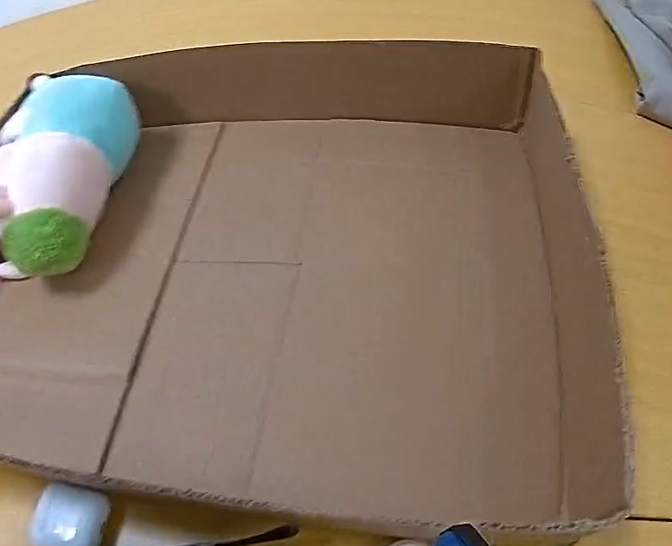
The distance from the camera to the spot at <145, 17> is 592 mm.
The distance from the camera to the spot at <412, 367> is 258 mm.
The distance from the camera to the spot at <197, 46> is 508 mm.
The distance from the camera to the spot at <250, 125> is 388 mm.
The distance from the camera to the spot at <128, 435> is 239 mm.
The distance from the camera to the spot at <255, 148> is 370 mm.
